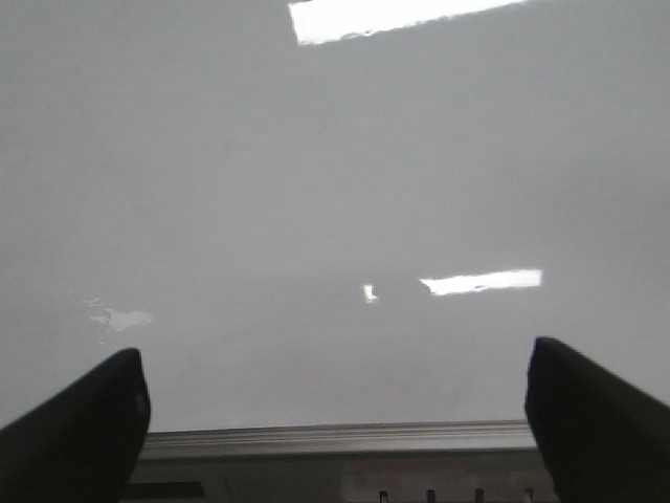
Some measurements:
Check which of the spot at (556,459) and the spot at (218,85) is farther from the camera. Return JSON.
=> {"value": "spot at (218,85)"}
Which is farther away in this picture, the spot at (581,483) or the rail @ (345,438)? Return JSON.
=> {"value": "rail @ (345,438)"}
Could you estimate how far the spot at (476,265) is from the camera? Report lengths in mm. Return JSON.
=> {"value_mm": 348}
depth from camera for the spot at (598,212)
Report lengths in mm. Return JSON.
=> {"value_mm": 340}
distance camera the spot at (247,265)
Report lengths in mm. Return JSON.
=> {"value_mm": 367}
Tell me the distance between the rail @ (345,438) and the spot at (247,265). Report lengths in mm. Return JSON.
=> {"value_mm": 136}
